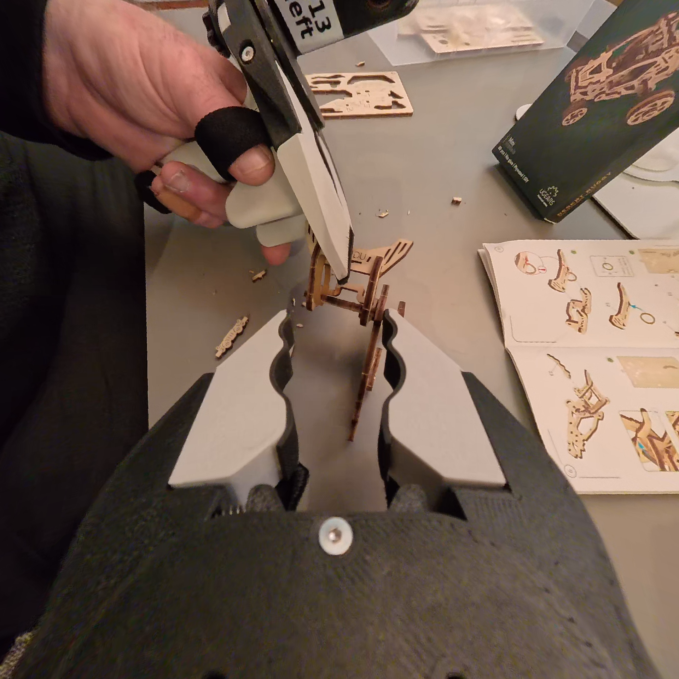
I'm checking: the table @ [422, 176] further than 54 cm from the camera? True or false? false
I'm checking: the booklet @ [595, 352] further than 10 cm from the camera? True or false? true
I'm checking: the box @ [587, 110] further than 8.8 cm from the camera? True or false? true
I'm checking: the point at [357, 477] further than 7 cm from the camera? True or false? true
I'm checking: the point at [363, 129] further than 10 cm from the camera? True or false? true
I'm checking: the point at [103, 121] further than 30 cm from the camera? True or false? false
